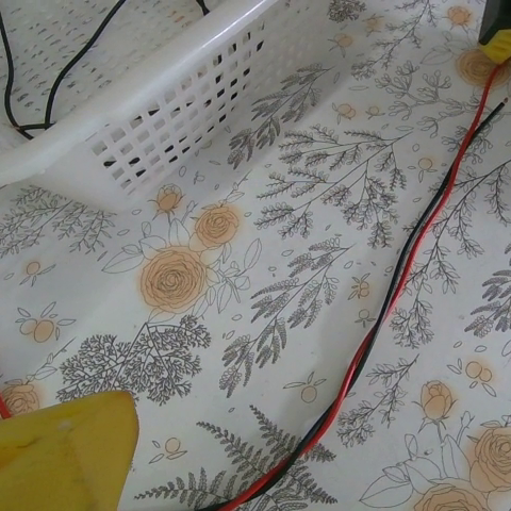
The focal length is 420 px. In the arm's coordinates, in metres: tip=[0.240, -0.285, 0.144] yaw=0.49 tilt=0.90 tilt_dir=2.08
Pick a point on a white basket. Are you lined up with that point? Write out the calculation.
White basket: pixel (167, 73)
Going straight down, the gripper lands at: (332, 434)
Offset right in the picture ≈ -0.062 m
Offset up in the picture ≈ 0.130 m
Picture right, in the arm's axes = (cos(yaw), sin(yaw)) = (cos(0.49), sin(0.49)) = (0.882, 0.471)
Picture up, in the arm's axes = (-sin(yaw), cos(yaw)) = (-0.471, 0.882)
Move = offset right * picture right + offset up * picture up = -0.062 * (0.882, 0.471) + 0.130 * (-0.471, 0.882) = (-0.116, 0.085) m
Target = tip + move = (0.240, -0.285) + (-0.116, 0.085) = (0.124, -0.200) m
Length of the move = sqrt((-0.116)^2 + 0.085^2) = 0.144 m
Lined up (within 0.02 m)? 0.144 >= 0.02, so no
